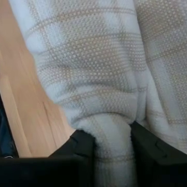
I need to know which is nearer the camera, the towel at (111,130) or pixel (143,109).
towel at (111,130)
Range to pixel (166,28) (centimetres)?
9.2
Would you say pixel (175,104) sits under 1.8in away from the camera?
no
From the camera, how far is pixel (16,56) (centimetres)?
18.3
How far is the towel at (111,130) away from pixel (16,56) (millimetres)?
151
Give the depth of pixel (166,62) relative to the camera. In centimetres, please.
9.8
